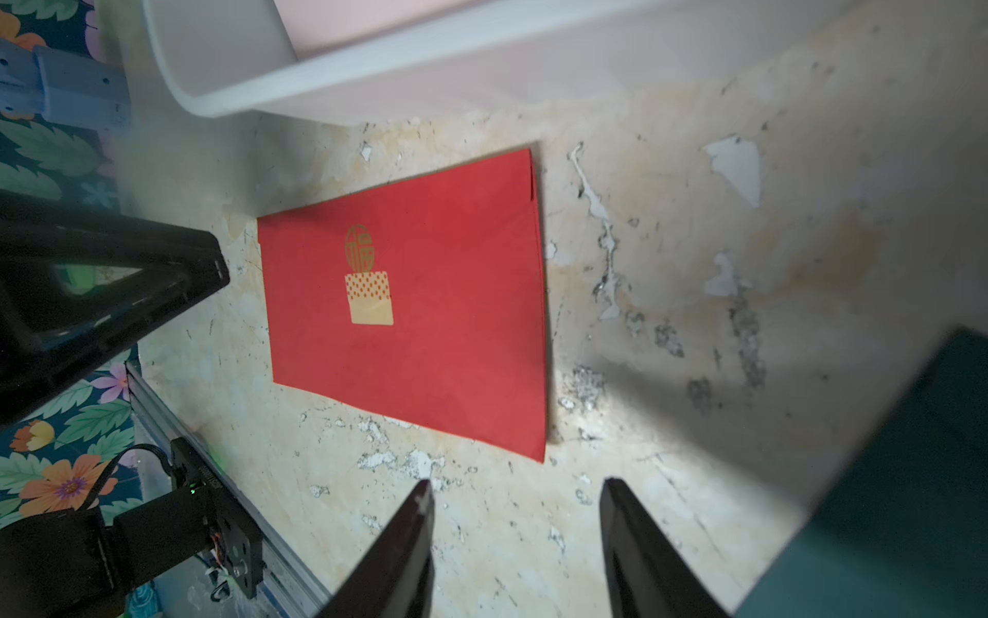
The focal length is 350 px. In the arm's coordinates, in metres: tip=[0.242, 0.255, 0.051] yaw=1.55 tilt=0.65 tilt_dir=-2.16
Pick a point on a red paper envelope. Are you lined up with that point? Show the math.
Red paper envelope: at (406, 286)
Where the gripper would land if it went straight down: (573, 430)
Offset right in the image: about -0.087 m
Offset up in the image: about 0.047 m
Image right, in the arm's axes = (cos(yaw), sin(yaw)) = (cos(1.55), sin(1.55)) = (0.021, 1.000)
Image up, in the arm's axes = (-sin(yaw), cos(yaw)) = (-1.000, 0.021)
Move = offset right * image right + offset up * image up = -0.087 * (0.021, 1.000) + 0.047 * (-1.000, 0.021) = (-0.049, -0.086) m
Target = tip + move = (0.242, 0.255) + (-0.049, -0.086) = (0.193, 0.169) m
Distance to move = sqrt((-0.049)^2 + (-0.086)^2) = 0.099 m
Lined up (within 0.02 m)? 0.099 >= 0.02, so no
